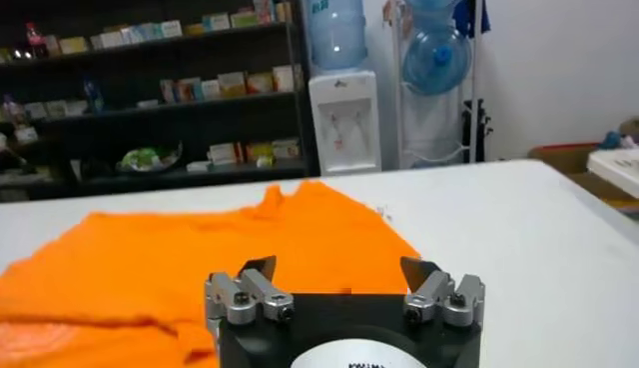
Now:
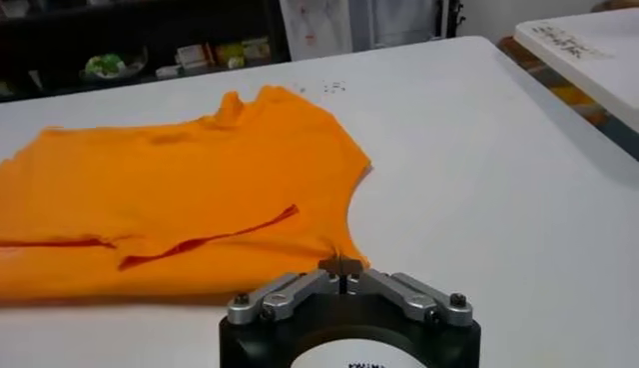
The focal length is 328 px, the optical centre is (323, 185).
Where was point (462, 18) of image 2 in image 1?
[490, 129]
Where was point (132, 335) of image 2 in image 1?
out of view
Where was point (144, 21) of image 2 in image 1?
[184, 121]
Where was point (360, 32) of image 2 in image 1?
[388, 139]
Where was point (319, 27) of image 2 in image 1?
[349, 133]
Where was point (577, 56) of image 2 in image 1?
out of view
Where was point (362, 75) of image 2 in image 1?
[407, 199]
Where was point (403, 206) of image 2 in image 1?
out of view
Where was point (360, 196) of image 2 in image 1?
out of view
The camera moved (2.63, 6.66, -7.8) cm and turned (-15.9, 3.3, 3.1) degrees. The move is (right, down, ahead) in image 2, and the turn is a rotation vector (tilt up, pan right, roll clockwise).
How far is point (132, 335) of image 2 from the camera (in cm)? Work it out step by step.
Same point in image 1: out of view, so can't triangulate
Estimated depth ≈ 24.7 cm
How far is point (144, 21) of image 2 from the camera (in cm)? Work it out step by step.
Same point in image 1: (184, 121)
Lens distortion: small
Without the rotation = (184, 121) rotated by (15.9, -3.3, -3.1) degrees = (139, 24)
Shift in x = 139 − 144 = -5 px, too small to triangulate
Estimated depth ≈ 182.6 cm
